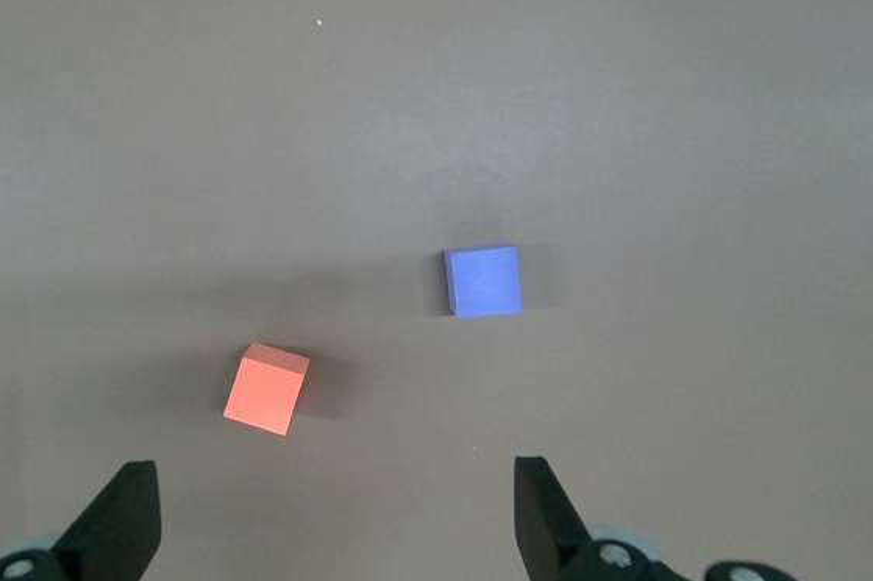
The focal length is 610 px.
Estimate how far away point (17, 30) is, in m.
0.58
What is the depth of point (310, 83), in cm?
58.8
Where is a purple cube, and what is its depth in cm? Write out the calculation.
Location: (484, 280)
Edges: (447, 285), (520, 278)
Apparent size = sqrt((520 - 447)^2 + (285 - 278)^2) = 73 px
True size: about 6.5 cm
Distance from the camera = focal length * true size / apparent size = 610 * 6.5 / 73 = 54.3 cm
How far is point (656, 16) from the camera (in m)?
0.58
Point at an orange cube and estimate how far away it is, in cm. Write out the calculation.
Location: (267, 391)
Edges: (254, 427), (279, 348)
Apparent size = sqrt((279 - 254)^2 + (427 - 348)^2) = 83 px
True size: about 7.7 cm
Distance from the camera = focal length * true size / apparent size = 610 * 7.7 / 83 = 56.6 cm
